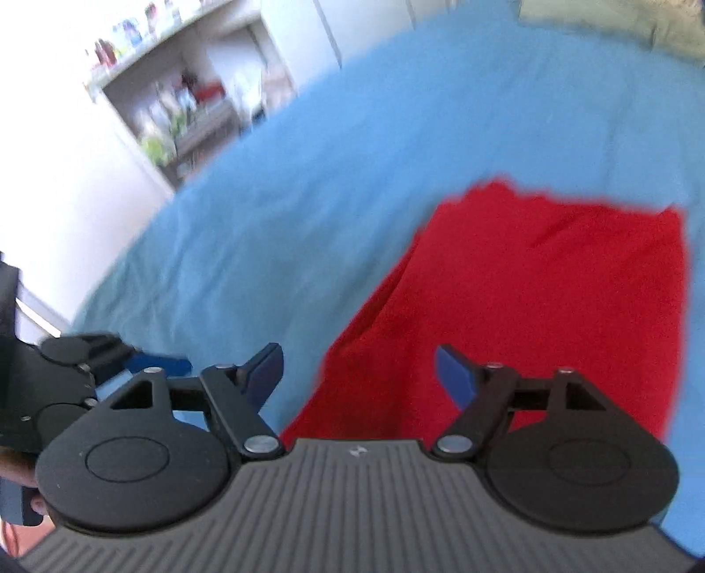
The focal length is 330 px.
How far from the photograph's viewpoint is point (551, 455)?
50 millimetres

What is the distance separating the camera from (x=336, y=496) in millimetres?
46

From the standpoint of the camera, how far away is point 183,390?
0.080 m

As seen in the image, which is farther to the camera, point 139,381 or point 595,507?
point 139,381

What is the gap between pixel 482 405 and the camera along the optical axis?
73 millimetres

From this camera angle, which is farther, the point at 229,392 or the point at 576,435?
the point at 229,392

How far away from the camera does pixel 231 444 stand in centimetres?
6.1

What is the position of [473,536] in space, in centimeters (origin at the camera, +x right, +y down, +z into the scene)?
(1.7, 3.8, 3.6)

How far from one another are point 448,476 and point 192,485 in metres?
0.045

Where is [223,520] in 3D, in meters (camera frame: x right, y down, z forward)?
(-0.021, 0.037, 0.038)

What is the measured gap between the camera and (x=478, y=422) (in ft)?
0.216

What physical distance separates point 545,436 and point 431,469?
2.6 centimetres

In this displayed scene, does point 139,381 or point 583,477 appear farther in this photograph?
point 139,381

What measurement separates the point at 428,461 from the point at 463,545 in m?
0.020

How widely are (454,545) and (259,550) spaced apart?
0.028 meters

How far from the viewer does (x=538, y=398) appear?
0.272 feet

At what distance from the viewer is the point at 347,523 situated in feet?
0.133

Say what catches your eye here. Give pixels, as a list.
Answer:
- red garment [551,309]
